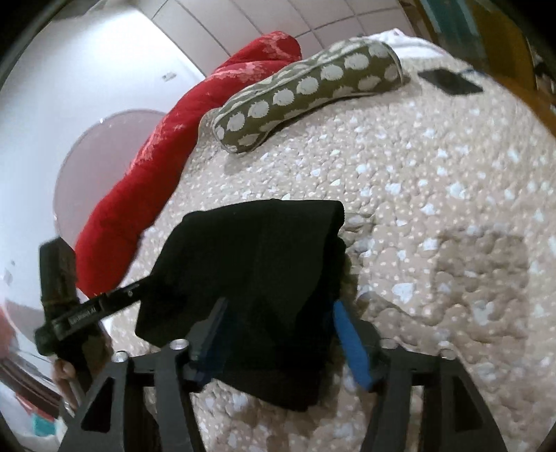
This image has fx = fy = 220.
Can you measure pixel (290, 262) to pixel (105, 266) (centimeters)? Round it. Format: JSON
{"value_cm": 56}
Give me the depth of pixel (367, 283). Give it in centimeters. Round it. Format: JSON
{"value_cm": 14}
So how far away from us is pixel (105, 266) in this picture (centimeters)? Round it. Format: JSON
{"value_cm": 43}
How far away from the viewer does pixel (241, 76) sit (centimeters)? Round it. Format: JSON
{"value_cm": 71}
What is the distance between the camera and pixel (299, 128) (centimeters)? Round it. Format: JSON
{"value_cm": 36}
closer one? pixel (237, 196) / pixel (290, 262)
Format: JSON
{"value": "pixel (290, 262)"}
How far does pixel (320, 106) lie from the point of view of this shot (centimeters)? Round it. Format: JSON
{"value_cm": 37}
